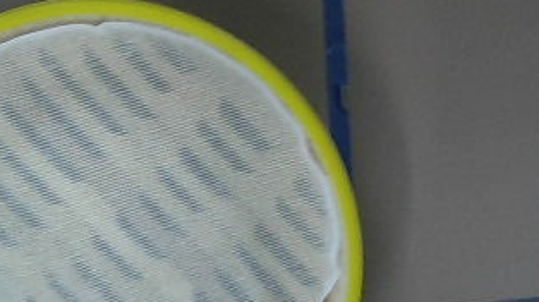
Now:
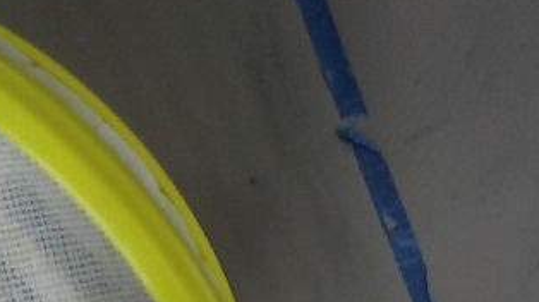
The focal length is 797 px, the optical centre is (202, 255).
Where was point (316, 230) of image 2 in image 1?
out of view
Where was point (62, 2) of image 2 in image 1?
out of view
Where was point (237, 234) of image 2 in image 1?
out of view
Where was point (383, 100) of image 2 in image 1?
out of view
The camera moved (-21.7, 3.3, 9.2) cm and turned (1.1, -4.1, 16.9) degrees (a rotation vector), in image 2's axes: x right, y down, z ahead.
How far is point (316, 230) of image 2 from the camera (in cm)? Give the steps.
In image 1: out of view, so can't triangulate
Depth by eye ~ 29.4 cm
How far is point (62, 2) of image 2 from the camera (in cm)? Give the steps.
In image 1: out of view, so can't triangulate
Depth by eye ~ 28.2 cm
